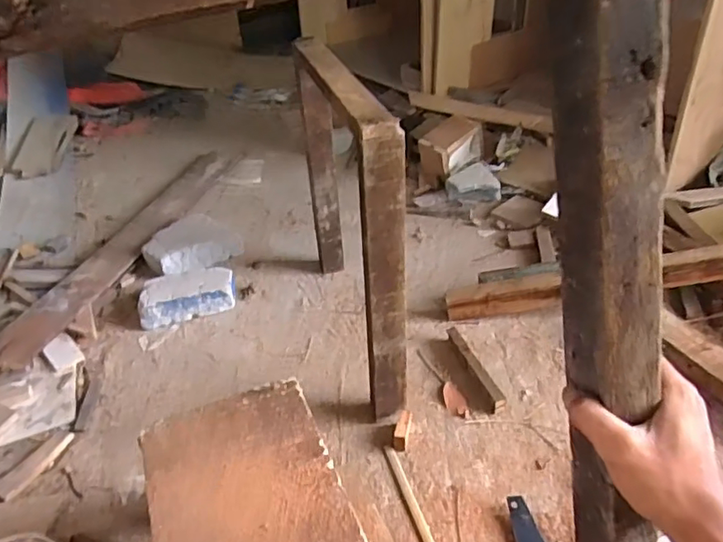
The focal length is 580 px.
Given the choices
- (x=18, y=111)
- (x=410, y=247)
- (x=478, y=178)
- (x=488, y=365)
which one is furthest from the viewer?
(x=18, y=111)

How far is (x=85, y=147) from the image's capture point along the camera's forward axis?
6.893 ft

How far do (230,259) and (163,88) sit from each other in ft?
4.597

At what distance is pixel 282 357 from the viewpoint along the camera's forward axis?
1.193m

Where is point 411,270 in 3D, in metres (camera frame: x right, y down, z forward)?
(0.115, -0.001, 1.362)

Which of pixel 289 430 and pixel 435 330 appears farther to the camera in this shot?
pixel 435 330

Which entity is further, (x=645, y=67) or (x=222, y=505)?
(x=222, y=505)

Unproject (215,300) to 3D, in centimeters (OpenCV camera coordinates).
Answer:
(-33.0, 6.6, 130.4)

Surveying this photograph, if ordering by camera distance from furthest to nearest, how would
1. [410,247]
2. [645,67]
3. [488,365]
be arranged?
[410,247]
[488,365]
[645,67]

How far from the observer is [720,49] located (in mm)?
1385

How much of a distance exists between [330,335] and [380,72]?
1.933 metres

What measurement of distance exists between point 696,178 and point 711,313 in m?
0.516

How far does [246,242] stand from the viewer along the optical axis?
60.25 inches

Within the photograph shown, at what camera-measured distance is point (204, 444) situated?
2.494 ft

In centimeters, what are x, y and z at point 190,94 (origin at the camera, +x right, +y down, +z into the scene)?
(-74.7, -76.9, 252.2)

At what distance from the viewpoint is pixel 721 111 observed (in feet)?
4.937

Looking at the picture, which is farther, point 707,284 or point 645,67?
point 707,284

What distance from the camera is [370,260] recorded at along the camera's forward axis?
866 millimetres

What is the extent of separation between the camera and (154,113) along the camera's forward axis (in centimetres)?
236.1

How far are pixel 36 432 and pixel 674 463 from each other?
1070mm

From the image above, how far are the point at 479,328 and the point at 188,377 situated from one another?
0.605 meters

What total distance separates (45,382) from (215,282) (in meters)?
0.393

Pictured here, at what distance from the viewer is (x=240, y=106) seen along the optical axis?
7.823ft
